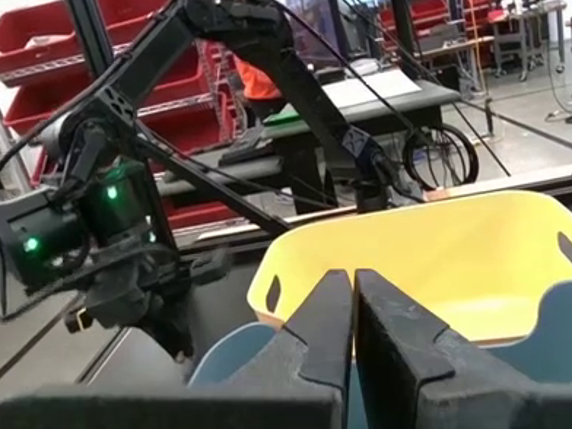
distance camera point (488, 256)
Give it in cm.

49 centimetres

distance camera point (517, 263)
Give it in cm.

47 centimetres

distance camera point (132, 310)
Give it in cm.

43 centimetres

distance camera point (450, 304)
Give it in cm.

51 centimetres

distance camera point (172, 162)
Give it in cm.

82 centimetres

distance camera point (546, 221)
Give it in cm.

43 centimetres

depth from camera for point (282, 35)
Give it in cm.

58 centimetres

Point (546, 221) from point (517, 263), distance, in cm?

6 centimetres

